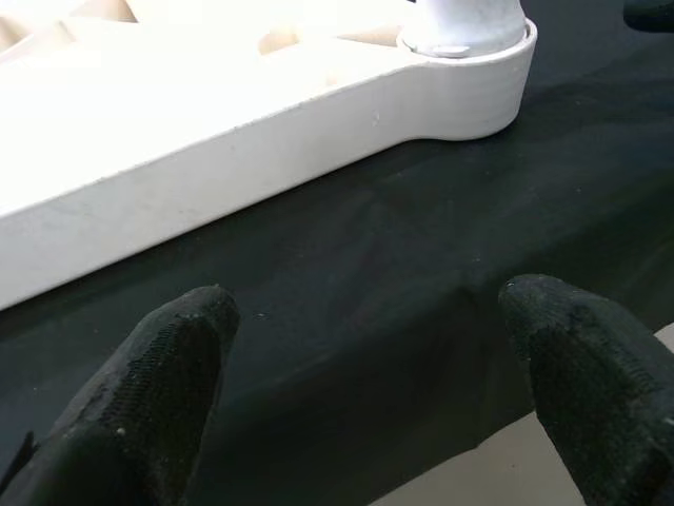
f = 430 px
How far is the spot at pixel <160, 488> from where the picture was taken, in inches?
2.5 inches

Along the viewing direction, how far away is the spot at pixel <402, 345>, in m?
0.173 meters

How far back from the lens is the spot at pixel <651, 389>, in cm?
6.0 centimeters

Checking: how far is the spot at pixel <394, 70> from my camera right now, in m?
0.209 meters

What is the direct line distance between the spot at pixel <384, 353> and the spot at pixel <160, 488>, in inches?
4.6 inches

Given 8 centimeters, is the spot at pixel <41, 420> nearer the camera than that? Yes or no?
No

